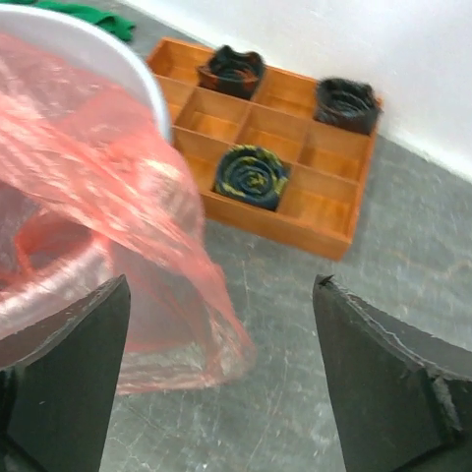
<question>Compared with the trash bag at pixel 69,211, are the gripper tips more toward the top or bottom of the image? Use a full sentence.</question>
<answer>The gripper tips are nearer the bottom of the image than the trash bag at pixel 69,211.</answer>
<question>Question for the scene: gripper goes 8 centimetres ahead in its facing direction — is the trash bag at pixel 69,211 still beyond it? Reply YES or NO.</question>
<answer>NO</answer>
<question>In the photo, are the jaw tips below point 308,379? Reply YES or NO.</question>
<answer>NO.</answer>
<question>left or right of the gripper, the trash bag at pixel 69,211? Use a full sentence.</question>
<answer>In the photo, the trash bag at pixel 69,211 is found to the left of the gripper.</answer>
